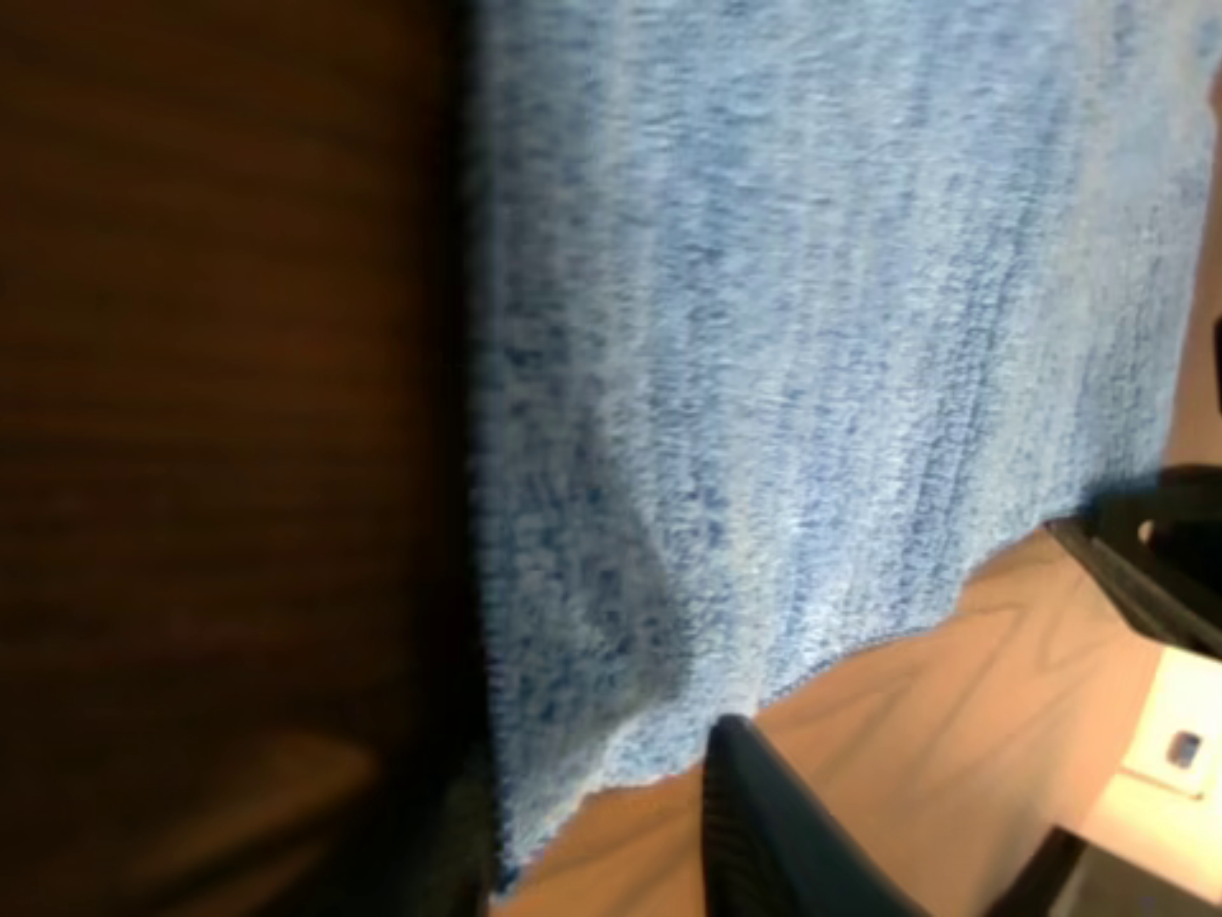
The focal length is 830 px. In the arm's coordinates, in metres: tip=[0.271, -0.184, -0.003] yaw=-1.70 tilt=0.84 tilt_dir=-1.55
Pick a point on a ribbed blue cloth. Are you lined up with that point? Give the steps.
Ribbed blue cloth: pixel (836, 240)
Spot straight below the gripper: (555, 735)
Offset right in the image ≈ 0.058 m
Offset up in the image ≈ 0.053 m
Image right, in the arm's axes = (cos(yaw), sin(yaw)) = (cos(-1.70), sin(-1.70)) = (-0.129, -0.992)
Image up, in the arm's axes = (-sin(yaw), cos(yaw)) = (0.992, -0.129)
Move = offset right × image right + offset up × image up = 0.058 × (-0.129, -0.992) + 0.053 × (0.992, -0.129) = (0.045, -0.064) m
Goal = tip + move = (0.271, -0.184) + (0.045, -0.064) = (0.316, -0.248) m
Distance to move = √(0.045² + (-0.064)²) = 0.078 m
Lined up (within 0.02 m)? 0.078 ≥ 0.02, so no
